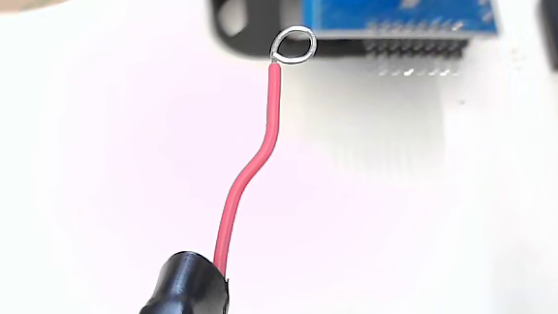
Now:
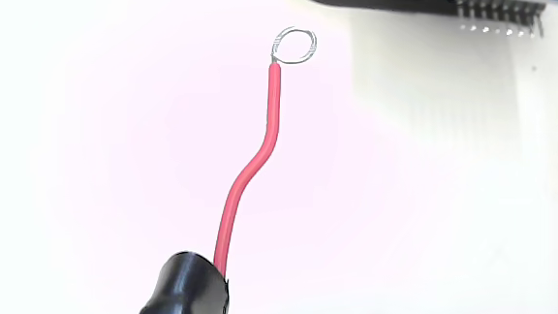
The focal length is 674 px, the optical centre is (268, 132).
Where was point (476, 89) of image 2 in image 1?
[404, 128]
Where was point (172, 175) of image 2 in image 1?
[113, 234]
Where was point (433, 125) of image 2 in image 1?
[362, 167]
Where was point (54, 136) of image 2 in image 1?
[4, 202]
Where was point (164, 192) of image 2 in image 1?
[106, 250]
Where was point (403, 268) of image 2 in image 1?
[338, 309]
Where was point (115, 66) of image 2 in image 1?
[56, 132]
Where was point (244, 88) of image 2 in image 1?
[177, 146]
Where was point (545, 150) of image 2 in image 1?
[478, 181]
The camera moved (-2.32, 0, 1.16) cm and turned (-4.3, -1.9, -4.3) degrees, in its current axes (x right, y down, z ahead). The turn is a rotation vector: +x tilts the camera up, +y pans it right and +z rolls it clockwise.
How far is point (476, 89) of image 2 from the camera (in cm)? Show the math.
Same point in image 1: (404, 128)
Lens distortion: too large to triangulate
Depth ≈ 32.9 cm
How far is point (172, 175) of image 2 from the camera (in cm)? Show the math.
Same point in image 1: (113, 234)
Lens distortion: too large to triangulate
Depth ≈ 31.3 cm
